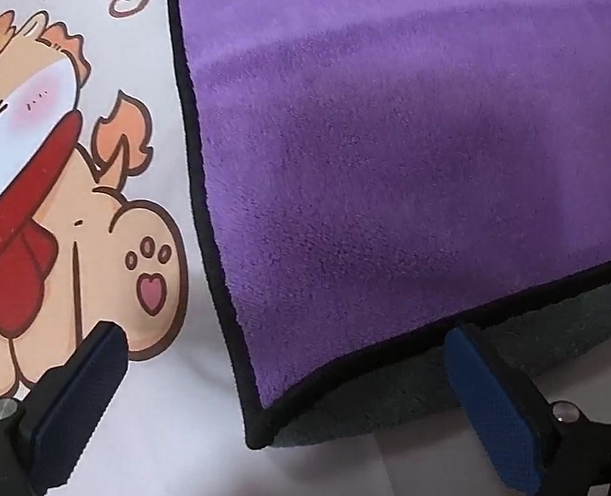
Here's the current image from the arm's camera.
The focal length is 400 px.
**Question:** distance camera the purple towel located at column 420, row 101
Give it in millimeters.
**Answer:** 156

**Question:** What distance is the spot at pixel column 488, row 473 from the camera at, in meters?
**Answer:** 0.129

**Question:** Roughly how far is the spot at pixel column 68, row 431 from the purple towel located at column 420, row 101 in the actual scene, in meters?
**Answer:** 0.169

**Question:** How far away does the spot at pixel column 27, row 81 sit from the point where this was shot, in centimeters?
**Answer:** 18.1

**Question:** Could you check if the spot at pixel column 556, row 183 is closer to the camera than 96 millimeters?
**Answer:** No

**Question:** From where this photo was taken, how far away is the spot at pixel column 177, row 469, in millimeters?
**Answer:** 137

